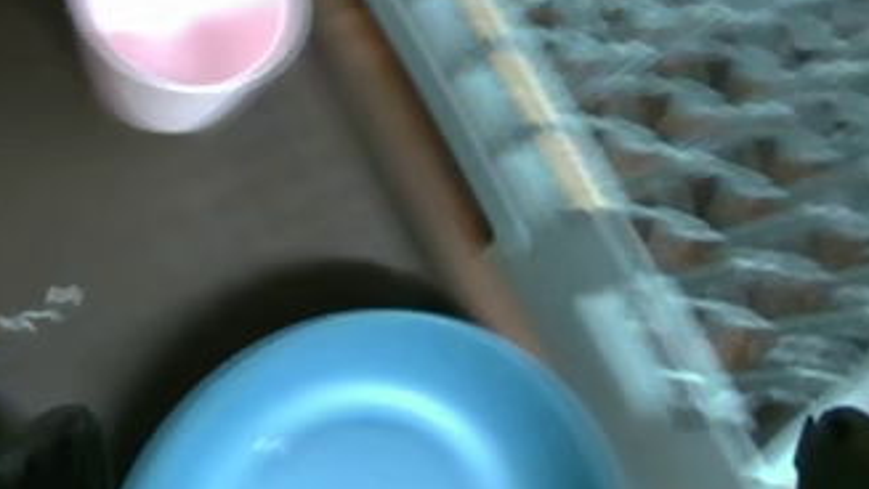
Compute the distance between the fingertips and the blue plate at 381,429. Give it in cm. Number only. 29.1
